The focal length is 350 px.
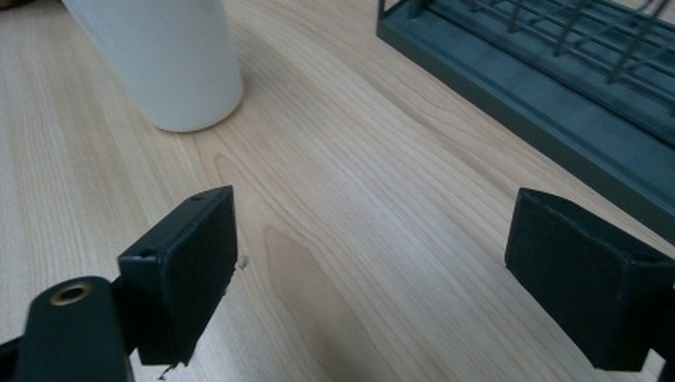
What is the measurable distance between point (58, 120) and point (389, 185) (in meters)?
0.215

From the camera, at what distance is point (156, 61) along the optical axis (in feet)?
0.555

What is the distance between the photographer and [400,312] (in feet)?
0.465

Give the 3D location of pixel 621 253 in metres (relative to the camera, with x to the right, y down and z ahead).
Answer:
(0.052, 0.011, 0.062)

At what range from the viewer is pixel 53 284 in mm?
154

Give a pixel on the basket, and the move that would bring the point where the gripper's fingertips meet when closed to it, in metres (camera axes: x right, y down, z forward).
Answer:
[550,88], offset (0.112, -0.064, 0.082)

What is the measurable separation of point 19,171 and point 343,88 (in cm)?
19.6

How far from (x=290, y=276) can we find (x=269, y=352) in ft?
0.105

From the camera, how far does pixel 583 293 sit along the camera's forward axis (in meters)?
0.070

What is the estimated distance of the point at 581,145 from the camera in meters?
0.177

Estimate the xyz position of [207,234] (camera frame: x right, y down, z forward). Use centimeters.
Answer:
(-2.9, 1.0, 7.6)

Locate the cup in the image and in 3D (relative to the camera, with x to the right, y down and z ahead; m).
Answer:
[164, 61], at (-0.085, -0.064, 0.170)

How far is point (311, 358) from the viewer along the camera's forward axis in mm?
132

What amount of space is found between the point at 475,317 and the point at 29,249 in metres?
0.207

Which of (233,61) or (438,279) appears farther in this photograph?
(233,61)

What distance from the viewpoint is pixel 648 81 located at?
0.178m

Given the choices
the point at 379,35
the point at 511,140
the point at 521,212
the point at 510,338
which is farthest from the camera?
the point at 379,35

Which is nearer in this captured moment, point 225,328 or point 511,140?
point 225,328

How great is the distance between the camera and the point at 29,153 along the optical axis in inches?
8.01
